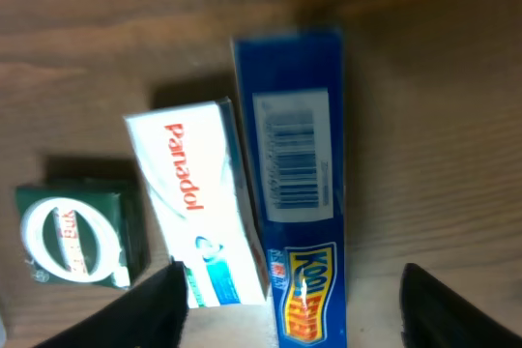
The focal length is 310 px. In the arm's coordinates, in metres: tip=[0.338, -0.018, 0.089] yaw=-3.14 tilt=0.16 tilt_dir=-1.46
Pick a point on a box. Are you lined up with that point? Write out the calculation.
Box: at (184, 136)
Where the gripper would land: (297, 185)
Offset right in the image ≈ -0.057 m
Offset up in the image ≈ 0.034 m
Image right, in the arm's axes = (cos(yaw), sin(yaw)) = (cos(-3.14), sin(-3.14)) = (-1.000, -0.002)
Image up, in the arm's axes = (-sin(yaw), cos(yaw)) = (0.002, -1.000)
Move = offset right · image right + offset up · image up = -0.057 · (-1.000, -0.002) + 0.034 · (0.002, -1.000) = (0.057, -0.034) m
New position = tip + move = (0.338, -0.018) + (0.057, -0.034) = (0.395, -0.052) m
Length of the move = √(0.057² + (-0.034)²) = 0.066 m
Lined up (within 0.02 m)? 0.066 ≥ 0.02, so no
